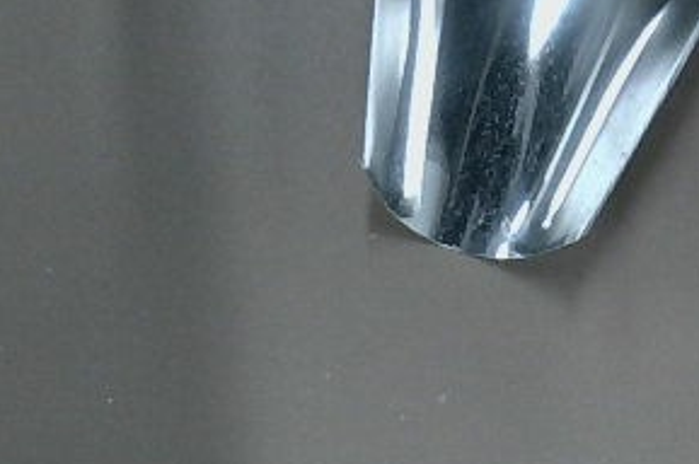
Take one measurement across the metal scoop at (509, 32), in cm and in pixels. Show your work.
True size ≈ 8.9 cm
Edges: (376, 22), (692, 47)
Apparent size = √((692 - 376)² + (47 - 22)²) = 317 px
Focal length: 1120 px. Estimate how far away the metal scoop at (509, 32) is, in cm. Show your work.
Distance from the camera = focal length × true size / apparent size = 1120 × 8.9 / 317 = 31.4 cm
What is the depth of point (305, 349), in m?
0.342
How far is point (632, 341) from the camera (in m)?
0.345
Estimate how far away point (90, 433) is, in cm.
34.1
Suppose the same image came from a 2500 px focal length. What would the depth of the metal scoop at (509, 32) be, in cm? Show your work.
Distance from the camera = focal length × true size / apparent size = 2500 × 8.9 / 317 = 70.2 cm
